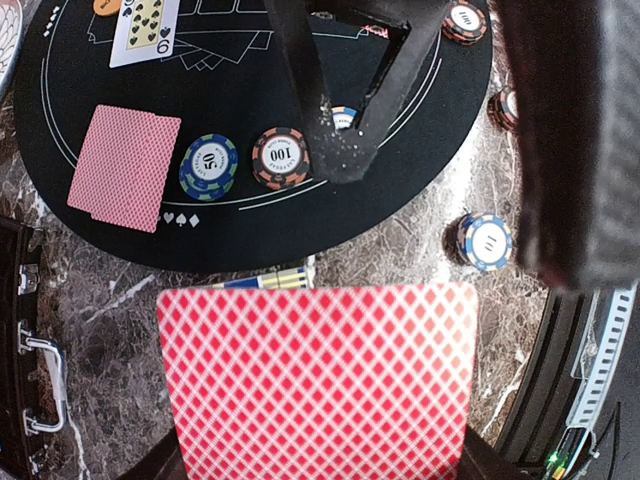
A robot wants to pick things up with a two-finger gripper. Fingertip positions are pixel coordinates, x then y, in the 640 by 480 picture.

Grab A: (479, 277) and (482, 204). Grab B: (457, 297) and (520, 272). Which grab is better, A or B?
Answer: A

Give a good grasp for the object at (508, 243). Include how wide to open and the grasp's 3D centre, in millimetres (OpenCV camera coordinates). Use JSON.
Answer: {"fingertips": [[476, 282], [479, 199]], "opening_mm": 62, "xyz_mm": [125, 0, 236]}

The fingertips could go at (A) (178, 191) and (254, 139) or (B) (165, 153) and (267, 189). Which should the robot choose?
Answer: B

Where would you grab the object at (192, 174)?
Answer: [[188, 210], [239, 131]]

